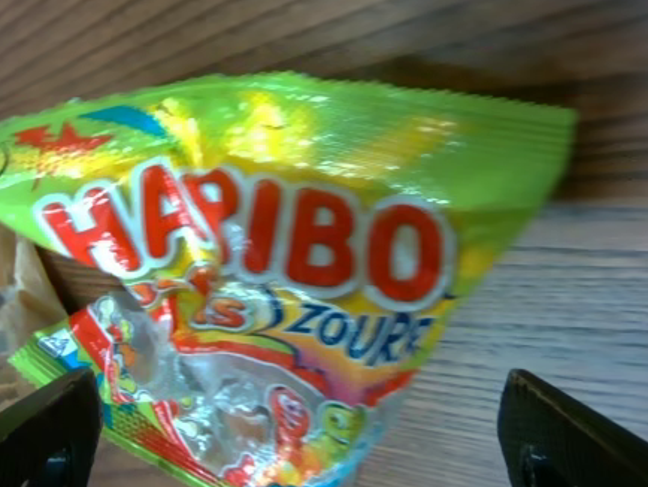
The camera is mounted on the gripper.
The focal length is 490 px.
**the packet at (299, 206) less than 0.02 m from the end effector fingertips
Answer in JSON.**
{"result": false}

